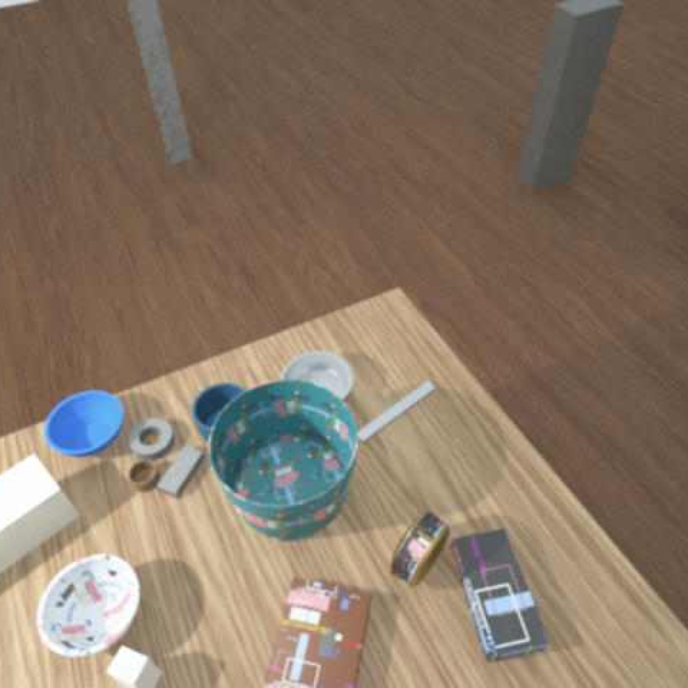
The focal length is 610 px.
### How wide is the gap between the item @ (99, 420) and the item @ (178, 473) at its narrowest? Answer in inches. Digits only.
3.5

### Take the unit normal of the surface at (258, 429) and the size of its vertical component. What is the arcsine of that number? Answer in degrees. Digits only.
8

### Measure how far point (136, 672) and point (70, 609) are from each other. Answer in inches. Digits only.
5.4

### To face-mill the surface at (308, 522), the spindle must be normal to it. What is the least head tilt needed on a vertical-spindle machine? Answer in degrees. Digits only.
83

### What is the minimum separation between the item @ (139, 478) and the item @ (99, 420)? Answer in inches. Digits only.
1.8

